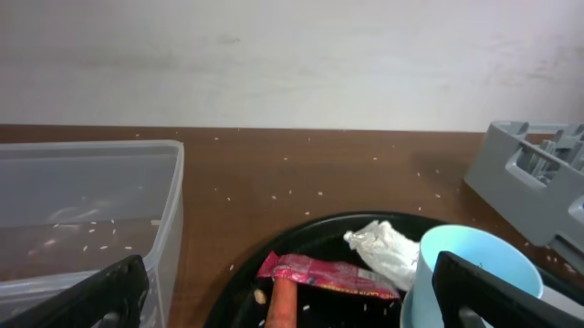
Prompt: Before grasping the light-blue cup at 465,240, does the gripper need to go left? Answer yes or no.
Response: No

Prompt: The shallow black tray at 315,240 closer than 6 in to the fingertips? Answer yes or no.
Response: No

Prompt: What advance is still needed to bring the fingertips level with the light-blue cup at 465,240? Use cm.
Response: Something like 11.4 cm.

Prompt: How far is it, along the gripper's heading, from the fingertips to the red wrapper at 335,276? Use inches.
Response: Looks like 4.8 in.

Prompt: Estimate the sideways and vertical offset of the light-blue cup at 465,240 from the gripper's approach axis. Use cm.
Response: The alignment correction needed for the light-blue cup at 465,240 in gripper coordinates is 13.9 cm to the right and 8.6 cm down.

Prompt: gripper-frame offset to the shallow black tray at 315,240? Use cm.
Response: It's 2.6 cm to the right, 15.4 cm down and 19.4 cm forward in the gripper's frame.

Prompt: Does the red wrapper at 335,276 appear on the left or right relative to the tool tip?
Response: I'm going with right.

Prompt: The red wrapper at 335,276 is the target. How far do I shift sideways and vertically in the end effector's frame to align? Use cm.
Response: To line the gripper up with the red wrapper at 335,276 in its own frame, it should move 3.8 cm to the right and 13.3 cm down.

